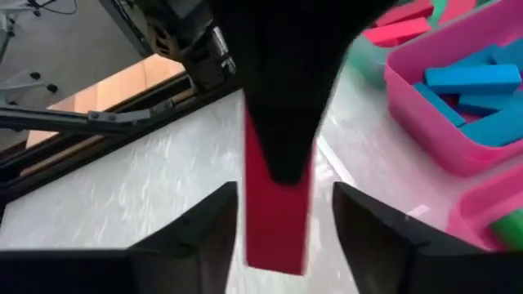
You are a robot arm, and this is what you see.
Question: If I wanted my jaws lined up with the long red block at (276, 202), how far would I slide sideways?
Answer: Best guess: 0.2 in to the left.

